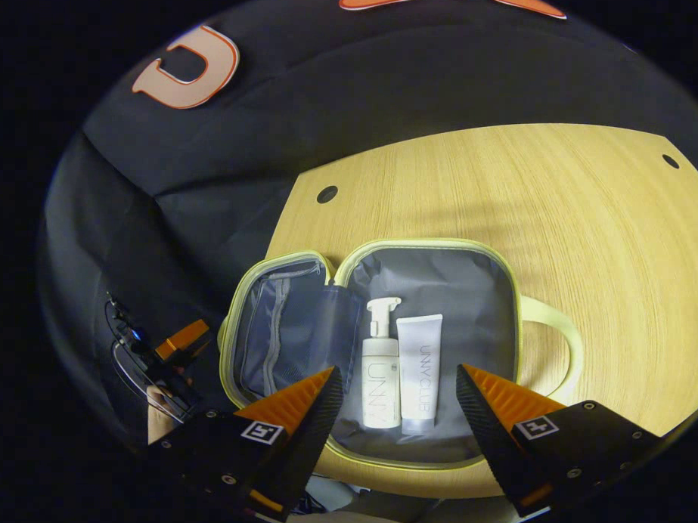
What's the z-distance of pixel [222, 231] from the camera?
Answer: roughly 66.8 cm
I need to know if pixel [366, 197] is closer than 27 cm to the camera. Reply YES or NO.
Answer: NO
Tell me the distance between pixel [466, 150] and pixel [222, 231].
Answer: roughly 68.9 cm
